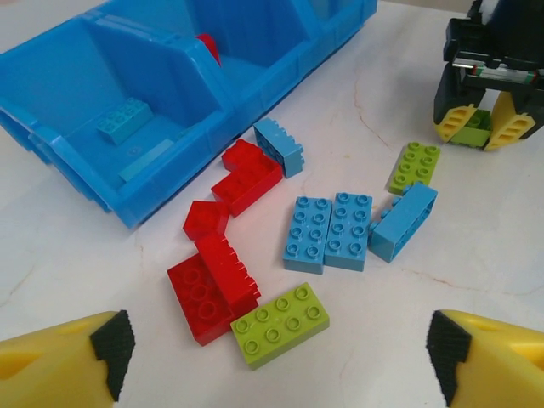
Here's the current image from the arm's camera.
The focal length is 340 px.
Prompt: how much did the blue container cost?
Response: i can't tell its price from a photo.

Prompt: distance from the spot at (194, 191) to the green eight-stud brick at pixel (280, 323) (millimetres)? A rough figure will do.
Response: approx. 172 millimetres

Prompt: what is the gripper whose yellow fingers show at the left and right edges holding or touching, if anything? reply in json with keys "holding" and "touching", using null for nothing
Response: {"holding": null, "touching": null}

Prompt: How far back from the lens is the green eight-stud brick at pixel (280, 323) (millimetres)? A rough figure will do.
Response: approx. 232 millimetres

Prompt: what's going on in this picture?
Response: red, blue and green toy bricks are scattered on a white surface beside a blue plastic container, with yellow gripper fingers at both sides and another black and yellow gripper around a green brick at the top right.

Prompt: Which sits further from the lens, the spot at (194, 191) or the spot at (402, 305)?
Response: the spot at (194, 191)

